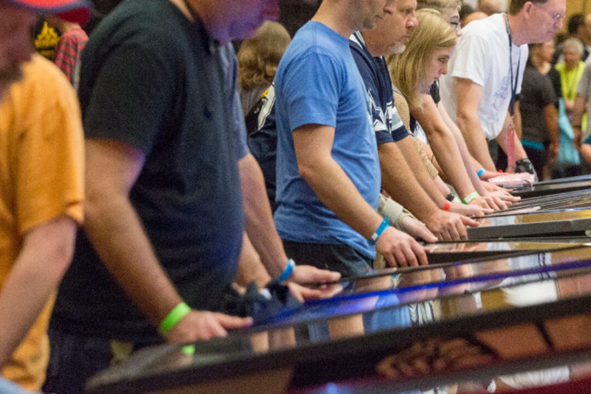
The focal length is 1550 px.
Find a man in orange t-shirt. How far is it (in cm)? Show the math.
Location: (19, 209)
Edges: (16, 382), (35, 54)
Size in the image = √((35 − 16)² + (382 − 54)²) = 329 px
Real size ≈ 64.0 cm
Distance = focal length × real size ÷ size in the image = 1550 × 64.0 ÷ 329 = 301.5 cm
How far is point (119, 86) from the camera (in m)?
3.215
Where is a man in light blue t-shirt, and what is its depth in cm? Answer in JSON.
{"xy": [338, 116], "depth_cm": 423.1}
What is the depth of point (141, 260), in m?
3.173
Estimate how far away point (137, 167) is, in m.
3.220
